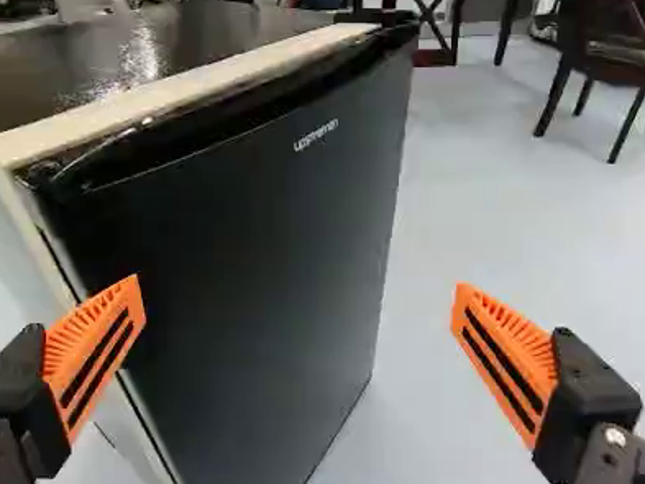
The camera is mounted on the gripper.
| the door at (x=253, y=268) depth from viewpoint | 1.2 feet |
| the spot at (x=539, y=12) z-depth | 12.0 feet |
| depth at the spot at (x=637, y=48) | 5.2 feet |
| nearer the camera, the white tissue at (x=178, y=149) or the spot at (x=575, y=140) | White tissue not found |
